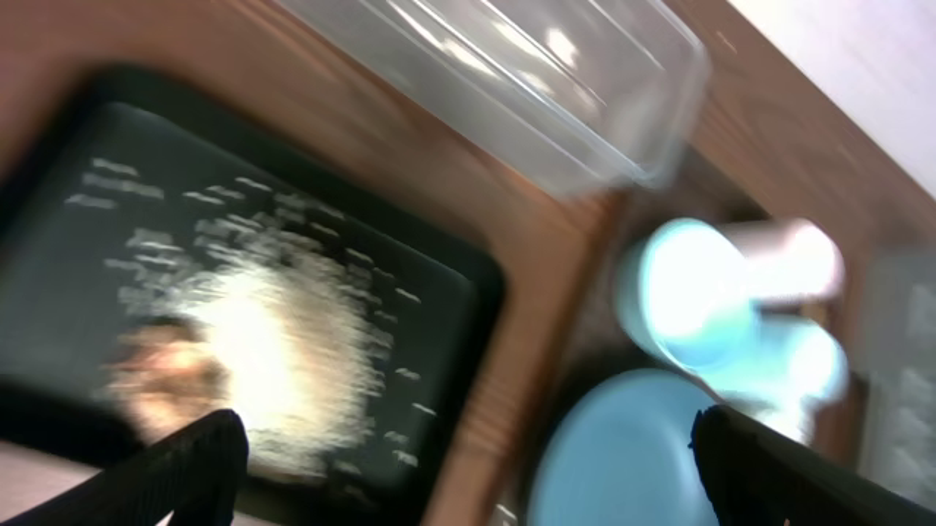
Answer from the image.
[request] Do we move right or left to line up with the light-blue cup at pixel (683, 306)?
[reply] From what I can see, right.
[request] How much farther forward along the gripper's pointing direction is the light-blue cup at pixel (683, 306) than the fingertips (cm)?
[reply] Looks like 27.9 centimeters.
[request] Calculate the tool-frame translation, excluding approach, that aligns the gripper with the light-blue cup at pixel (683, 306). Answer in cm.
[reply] You'd move 18.3 centimeters to the right and 13.9 centimeters down.
